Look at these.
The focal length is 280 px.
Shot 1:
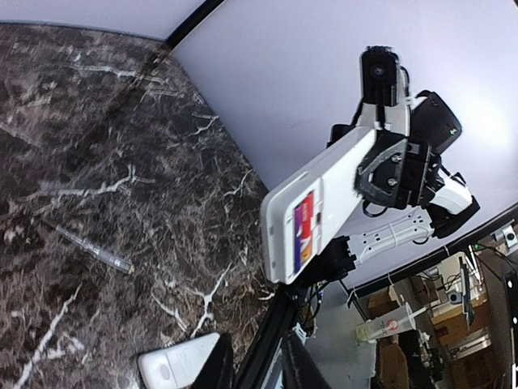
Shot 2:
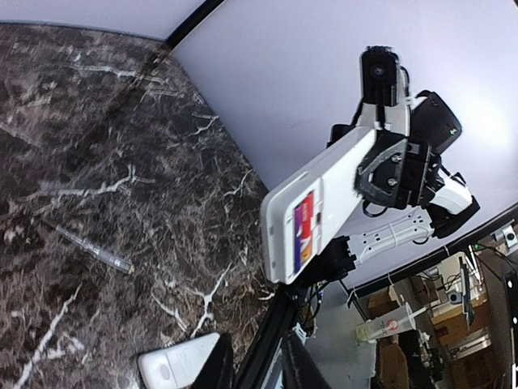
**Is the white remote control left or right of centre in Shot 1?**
left

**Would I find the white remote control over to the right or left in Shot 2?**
left

